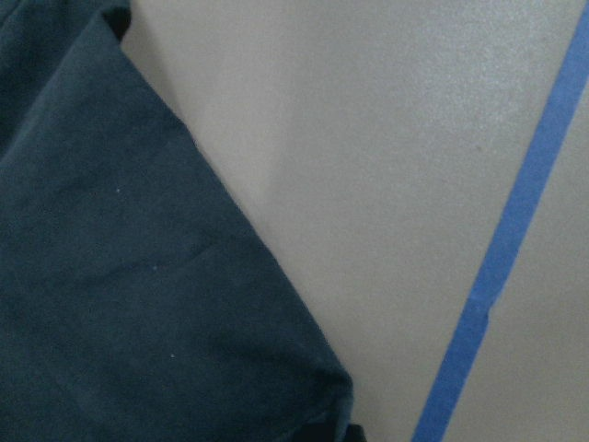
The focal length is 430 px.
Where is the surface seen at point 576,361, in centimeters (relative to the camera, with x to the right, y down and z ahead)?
(9.7, 4.9, 14.6)

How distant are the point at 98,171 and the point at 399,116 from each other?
0.386 feet

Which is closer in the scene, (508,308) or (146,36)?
(508,308)

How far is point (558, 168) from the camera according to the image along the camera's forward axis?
0.486 feet

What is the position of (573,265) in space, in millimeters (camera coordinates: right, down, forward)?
(96, 16, 147)

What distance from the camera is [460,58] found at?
153 millimetres

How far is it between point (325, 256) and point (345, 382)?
1.81 inches

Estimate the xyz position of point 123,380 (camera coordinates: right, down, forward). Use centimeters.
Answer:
(-6.6, 6.2, 16.3)

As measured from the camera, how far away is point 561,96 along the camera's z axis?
0.487 ft

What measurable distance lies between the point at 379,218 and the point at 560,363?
8.0 cm

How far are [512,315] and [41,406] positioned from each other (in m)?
0.181

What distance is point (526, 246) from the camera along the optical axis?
0.149 m

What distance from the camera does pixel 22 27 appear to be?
168 millimetres

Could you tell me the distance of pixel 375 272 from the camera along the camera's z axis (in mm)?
156

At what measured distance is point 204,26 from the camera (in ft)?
0.548

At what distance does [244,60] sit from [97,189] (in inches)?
3.02

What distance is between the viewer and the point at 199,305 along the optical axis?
16.2 cm

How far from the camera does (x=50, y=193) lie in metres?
0.167

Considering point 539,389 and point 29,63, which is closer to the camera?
point 539,389

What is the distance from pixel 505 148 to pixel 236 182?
3.90 inches
